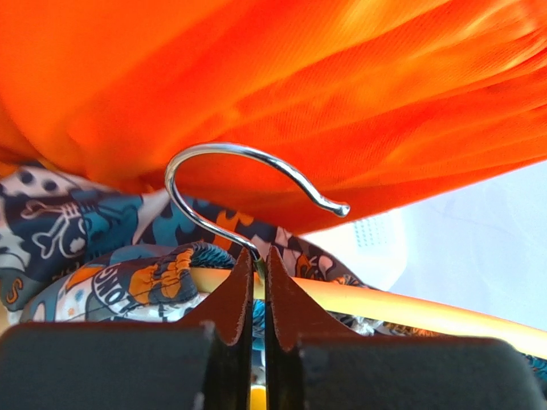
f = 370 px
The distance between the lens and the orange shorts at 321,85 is 18.8 cm.
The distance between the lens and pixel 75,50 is 19.7 cm.
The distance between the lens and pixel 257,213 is 35.0 cm.
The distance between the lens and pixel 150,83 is 21.5 cm.
